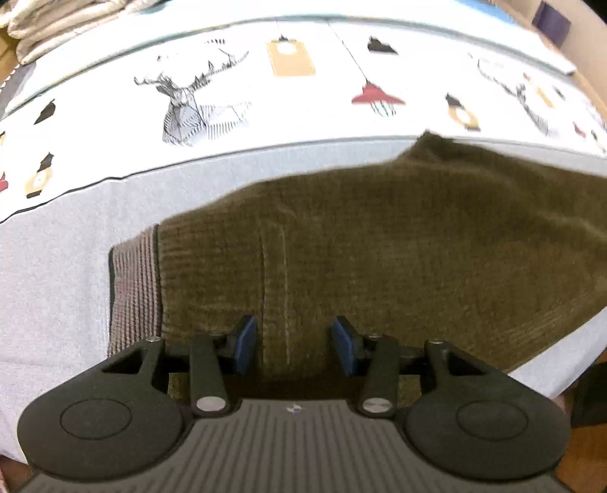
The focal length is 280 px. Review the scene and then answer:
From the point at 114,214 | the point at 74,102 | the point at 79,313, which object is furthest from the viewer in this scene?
the point at 74,102

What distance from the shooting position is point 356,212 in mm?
226

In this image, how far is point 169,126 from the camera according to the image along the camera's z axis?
0.289 meters

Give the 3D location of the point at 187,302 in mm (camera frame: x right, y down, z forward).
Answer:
(-72, 32, 177)

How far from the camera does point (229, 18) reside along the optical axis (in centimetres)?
38.3

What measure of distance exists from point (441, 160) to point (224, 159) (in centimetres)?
22.2

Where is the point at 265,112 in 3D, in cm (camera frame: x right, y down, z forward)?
(-3.5, -16.5, 29.9)

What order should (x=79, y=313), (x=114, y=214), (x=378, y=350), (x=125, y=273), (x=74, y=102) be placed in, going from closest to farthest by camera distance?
1. (x=378, y=350)
2. (x=125, y=273)
3. (x=79, y=313)
4. (x=114, y=214)
5. (x=74, y=102)

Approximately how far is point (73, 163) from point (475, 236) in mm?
478

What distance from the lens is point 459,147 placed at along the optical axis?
25.2 cm

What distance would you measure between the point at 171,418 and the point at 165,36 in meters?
0.583

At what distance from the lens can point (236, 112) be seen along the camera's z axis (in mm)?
298

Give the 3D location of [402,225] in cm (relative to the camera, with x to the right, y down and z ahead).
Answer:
(9.0, -2.4, 22.8)

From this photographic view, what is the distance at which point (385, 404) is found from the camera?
6.0cm

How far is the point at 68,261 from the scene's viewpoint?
0.229 metres

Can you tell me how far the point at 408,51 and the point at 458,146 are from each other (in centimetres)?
27.7

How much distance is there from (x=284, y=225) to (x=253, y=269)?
0.137ft

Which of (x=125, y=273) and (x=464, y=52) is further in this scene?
(x=464, y=52)

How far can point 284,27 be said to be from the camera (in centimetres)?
38.1

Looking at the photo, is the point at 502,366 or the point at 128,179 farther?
the point at 128,179

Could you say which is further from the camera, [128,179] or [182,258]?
[128,179]

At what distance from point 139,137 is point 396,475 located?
370 millimetres

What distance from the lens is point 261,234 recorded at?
0.203 metres
